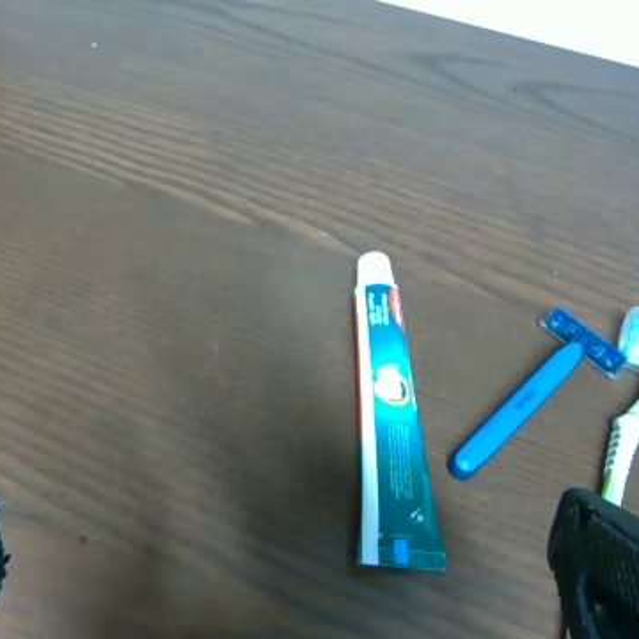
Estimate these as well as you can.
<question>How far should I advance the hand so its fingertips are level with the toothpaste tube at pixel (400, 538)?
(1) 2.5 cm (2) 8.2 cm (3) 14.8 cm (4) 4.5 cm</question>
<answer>2</answer>
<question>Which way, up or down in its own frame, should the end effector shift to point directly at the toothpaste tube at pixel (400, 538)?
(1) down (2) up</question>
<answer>1</answer>
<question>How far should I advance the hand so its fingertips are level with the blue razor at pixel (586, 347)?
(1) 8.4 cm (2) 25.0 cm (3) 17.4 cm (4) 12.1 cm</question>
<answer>3</answer>
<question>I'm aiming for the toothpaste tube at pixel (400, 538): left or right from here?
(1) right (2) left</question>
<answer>1</answer>
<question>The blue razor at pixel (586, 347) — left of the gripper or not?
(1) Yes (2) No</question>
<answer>2</answer>
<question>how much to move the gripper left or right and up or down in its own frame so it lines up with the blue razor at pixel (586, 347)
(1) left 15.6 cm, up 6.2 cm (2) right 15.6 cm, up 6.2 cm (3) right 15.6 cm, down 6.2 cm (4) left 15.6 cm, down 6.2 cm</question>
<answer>3</answer>
